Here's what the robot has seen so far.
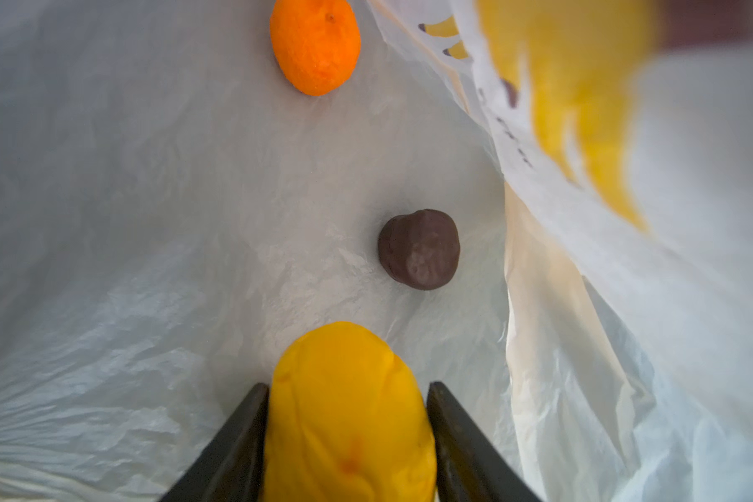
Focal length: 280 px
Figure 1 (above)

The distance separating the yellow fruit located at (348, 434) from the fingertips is 1 inch.
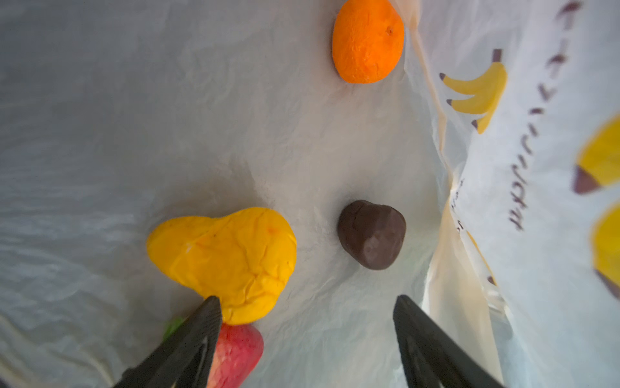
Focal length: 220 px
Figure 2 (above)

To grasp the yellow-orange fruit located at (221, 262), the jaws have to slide left.
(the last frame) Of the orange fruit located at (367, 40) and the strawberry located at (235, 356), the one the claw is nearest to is the strawberry.
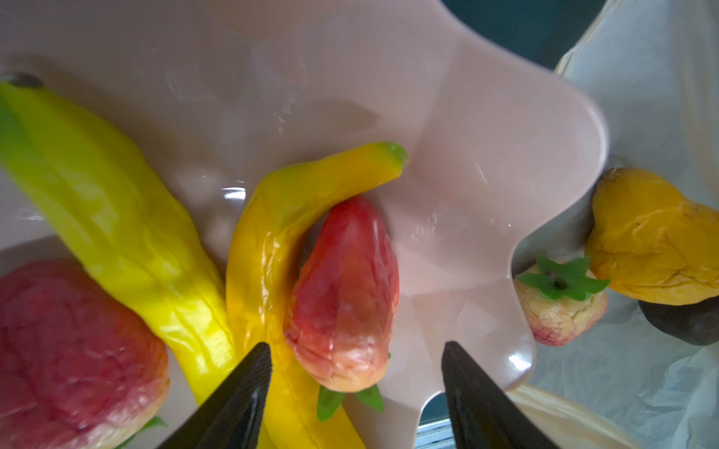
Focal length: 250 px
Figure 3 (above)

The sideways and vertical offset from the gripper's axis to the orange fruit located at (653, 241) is 7 inches to the right and 1 inch up.
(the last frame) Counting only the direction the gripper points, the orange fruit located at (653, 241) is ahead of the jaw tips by 2 inches.
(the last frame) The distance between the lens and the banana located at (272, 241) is 4 inches.
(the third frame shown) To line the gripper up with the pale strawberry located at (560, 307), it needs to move 5 inches to the right.
